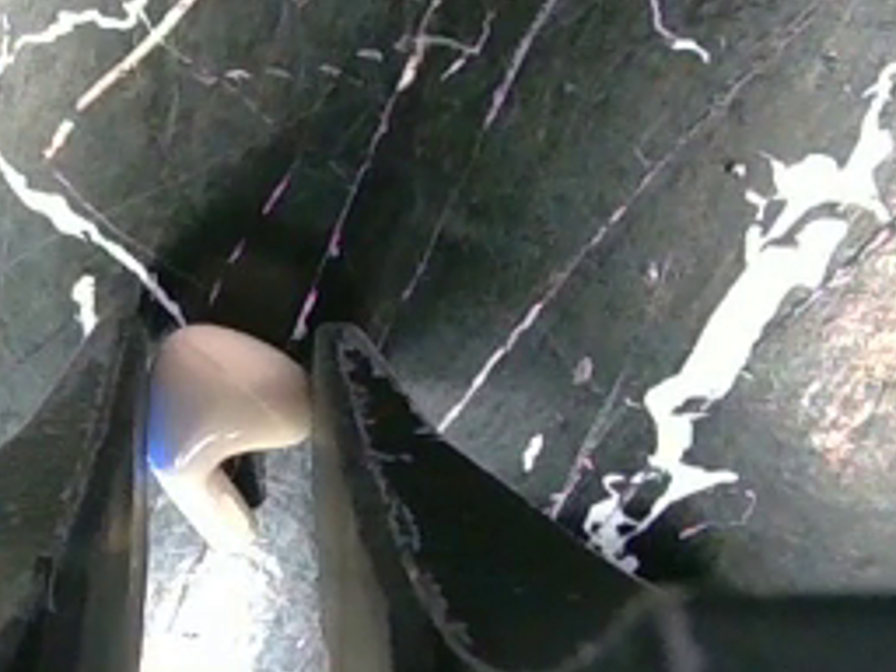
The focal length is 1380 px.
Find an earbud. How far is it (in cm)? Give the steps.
Location: (222, 390)
Edges: (177, 506), (256, 342)
Size in pixels = sqrt((256 - 177)**2 + (506 - 342)**2) = 182 px
Actual size ~ 2.1 cm
Depth = focal length * actual size / size in pixels = 1380 * 2.1 / 182 = 15.9 cm
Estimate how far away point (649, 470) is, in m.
0.152
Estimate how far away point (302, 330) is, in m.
0.152
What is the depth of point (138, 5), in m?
0.138
